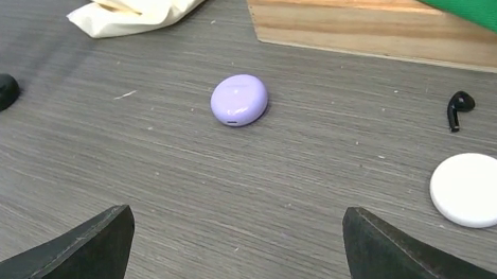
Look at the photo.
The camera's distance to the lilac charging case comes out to 34cm.
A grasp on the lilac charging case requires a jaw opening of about 5cm.
